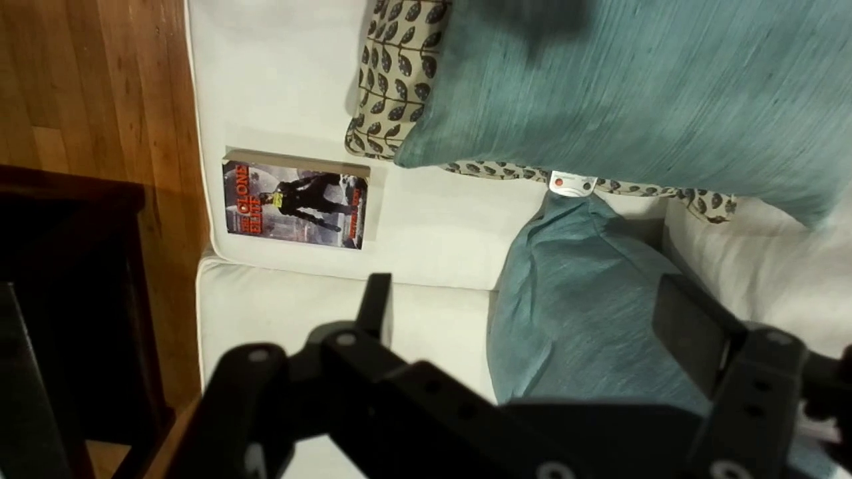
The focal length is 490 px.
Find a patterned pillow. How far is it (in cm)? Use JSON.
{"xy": [401, 55], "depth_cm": 43.8}
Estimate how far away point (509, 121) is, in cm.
33.7
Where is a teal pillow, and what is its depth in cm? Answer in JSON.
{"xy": [684, 94], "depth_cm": 31.9}
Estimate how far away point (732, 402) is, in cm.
8.7
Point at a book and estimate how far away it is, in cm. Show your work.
Location: (294, 197)
Edges: (224, 189), (365, 208)
Apparent span = √((365 - 224)² + (208 - 189)²) = 142 px
Real span ≈ 17.0 cm
Distance from the camera = focal length · real span / apparent span = 490 · 17.0 / 142 = 58.7 cm
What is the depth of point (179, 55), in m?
1.017
